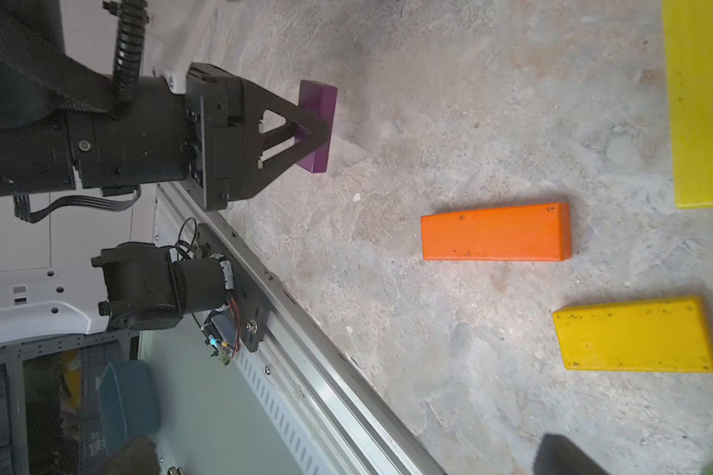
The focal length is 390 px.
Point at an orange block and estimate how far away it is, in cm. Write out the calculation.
Position in the image: (514, 233)
Edge pixels: (421, 237), (569, 231)
Span in pixels = √((569 − 421)² + (237 − 231)²) = 148 px
True span ≈ 9.0 cm
Distance from the camera = focal length × true span / span in pixels = 390 × 9.0 / 148 = 23.7 cm
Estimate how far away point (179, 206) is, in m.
0.67
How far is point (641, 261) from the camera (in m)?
0.19
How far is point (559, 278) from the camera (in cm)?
22.0
